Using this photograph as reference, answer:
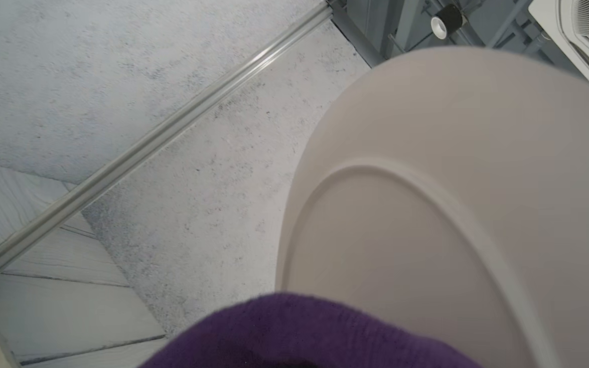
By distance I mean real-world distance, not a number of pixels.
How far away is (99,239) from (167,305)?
0.203m

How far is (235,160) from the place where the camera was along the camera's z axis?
798 mm

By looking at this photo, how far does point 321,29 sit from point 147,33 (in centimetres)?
37.9

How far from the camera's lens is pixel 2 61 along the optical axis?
1.654ft

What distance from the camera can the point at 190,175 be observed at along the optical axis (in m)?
0.811

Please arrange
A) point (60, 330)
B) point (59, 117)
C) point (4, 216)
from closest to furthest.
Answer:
point (59, 117), point (4, 216), point (60, 330)

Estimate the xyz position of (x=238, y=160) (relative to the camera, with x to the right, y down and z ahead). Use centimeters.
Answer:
(-11.9, -5.1, 79.7)

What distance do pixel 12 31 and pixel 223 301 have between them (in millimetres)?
547

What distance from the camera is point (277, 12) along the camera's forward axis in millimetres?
709

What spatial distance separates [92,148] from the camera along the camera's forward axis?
2.425 feet

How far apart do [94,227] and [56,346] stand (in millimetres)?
231

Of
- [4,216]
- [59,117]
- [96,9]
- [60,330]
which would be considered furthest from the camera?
[60,330]

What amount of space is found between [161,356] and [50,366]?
91.5 cm

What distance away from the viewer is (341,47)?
779 millimetres

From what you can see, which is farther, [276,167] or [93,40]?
[276,167]

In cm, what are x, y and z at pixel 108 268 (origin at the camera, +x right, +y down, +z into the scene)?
(-38.7, 16.7, 81.7)

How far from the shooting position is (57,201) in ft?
2.641

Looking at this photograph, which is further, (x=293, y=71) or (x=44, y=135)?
(x=293, y=71)

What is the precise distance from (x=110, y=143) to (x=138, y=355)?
1.374 ft

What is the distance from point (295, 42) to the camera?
2.604 feet

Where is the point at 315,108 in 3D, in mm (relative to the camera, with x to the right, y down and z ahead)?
(56, -164, 778)

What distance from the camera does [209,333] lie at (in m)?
0.081

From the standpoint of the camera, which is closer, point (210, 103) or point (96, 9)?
point (96, 9)
